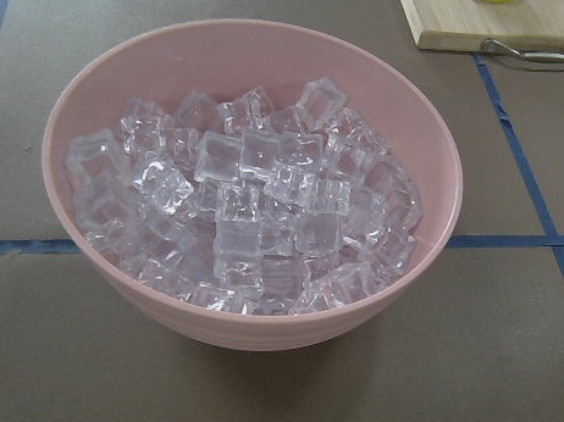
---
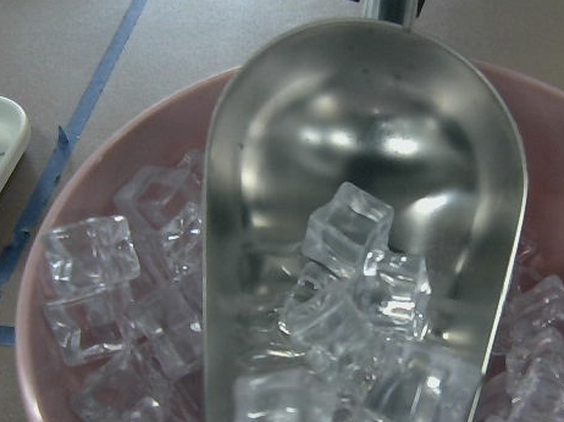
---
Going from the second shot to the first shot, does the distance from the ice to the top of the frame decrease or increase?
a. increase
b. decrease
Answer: b
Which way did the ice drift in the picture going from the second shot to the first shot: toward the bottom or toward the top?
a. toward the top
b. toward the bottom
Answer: a
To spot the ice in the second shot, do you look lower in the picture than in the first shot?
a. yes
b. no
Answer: a
